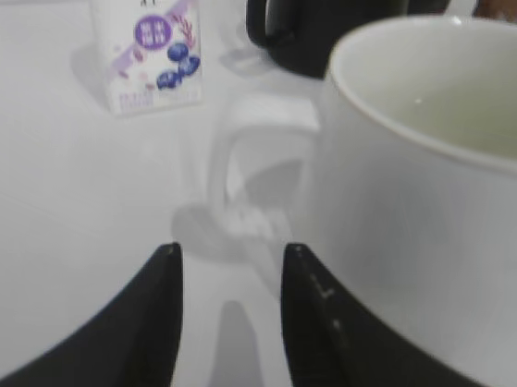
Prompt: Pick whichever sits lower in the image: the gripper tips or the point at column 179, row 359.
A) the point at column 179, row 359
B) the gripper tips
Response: A

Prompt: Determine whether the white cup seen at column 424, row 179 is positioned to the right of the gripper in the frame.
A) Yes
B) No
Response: A

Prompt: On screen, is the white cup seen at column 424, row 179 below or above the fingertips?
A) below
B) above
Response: B

